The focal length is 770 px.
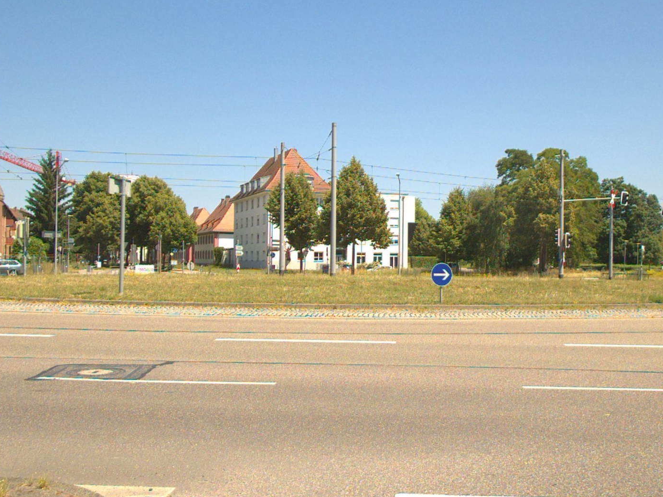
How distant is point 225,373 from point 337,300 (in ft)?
33.5

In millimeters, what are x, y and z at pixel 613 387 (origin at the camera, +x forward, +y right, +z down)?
(8698, 3222, 1521)

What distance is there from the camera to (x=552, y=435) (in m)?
6.63

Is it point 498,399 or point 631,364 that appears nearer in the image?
point 498,399

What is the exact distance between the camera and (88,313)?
722 inches

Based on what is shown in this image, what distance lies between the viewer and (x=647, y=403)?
8.02 meters

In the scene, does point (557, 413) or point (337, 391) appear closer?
point (557, 413)

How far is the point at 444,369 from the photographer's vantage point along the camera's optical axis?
10040 mm

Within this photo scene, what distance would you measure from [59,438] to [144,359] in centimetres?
446

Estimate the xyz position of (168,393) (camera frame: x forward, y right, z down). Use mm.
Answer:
(8376, -1755, 1488)

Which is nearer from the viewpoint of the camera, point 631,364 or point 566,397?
point 566,397

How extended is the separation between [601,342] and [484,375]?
452cm

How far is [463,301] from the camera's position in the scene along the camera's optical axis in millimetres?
20165

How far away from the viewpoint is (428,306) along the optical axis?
19764 mm

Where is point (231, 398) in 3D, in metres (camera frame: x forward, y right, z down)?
(8.16, -1.05, 1.50)

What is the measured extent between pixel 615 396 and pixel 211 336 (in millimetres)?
7687

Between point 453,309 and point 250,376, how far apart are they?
36.7 ft

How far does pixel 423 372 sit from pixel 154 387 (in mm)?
3337

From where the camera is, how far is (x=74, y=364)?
10.5 metres

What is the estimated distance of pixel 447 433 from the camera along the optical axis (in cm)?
660

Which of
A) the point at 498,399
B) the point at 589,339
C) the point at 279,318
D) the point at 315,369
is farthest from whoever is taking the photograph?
the point at 279,318

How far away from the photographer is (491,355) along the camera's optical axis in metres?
11.5

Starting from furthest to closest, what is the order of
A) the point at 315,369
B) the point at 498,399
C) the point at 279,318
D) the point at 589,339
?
1. the point at 279,318
2. the point at 589,339
3. the point at 315,369
4. the point at 498,399
